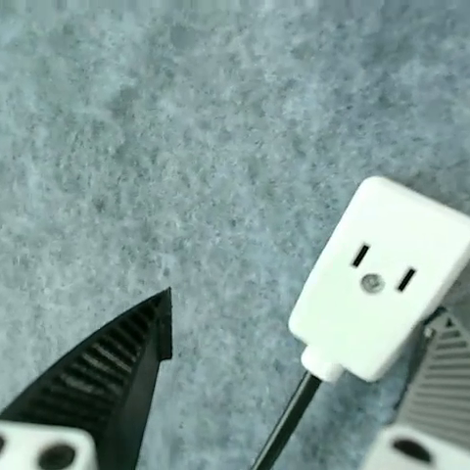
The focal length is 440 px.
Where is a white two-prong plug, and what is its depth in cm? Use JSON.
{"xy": [399, 247], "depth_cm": 10.9}
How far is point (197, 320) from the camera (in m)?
0.155
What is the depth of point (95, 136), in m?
0.160
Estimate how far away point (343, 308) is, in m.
0.116
